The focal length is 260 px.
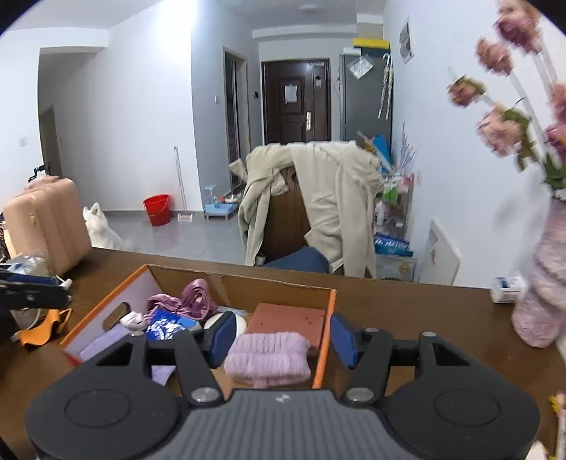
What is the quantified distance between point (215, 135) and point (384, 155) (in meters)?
1.92

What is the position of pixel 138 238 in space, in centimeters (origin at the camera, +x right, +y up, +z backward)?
(-155.6, 18.4, -248.5)

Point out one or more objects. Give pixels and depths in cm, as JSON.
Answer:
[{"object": "worktop", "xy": [407, 308], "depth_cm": 40.9}]

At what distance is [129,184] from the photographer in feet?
9.23

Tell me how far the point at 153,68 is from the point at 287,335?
308.3 centimetres

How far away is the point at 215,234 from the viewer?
2.46 meters

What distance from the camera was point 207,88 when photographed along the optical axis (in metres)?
2.42

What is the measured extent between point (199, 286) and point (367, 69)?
9.007 ft

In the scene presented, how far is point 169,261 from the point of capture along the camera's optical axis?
0.57 meters

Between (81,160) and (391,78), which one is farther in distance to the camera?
(81,160)

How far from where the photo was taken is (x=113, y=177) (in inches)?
110.86

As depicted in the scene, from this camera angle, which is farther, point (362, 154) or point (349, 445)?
point (362, 154)

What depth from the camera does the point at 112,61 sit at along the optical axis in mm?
2007

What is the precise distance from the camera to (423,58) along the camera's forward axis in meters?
1.07

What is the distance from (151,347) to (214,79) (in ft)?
10.80

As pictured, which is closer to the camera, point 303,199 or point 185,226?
point 303,199

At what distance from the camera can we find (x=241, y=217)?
1.02 metres

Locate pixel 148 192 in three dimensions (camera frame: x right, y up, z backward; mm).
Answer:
(-1649, 762, -2818)
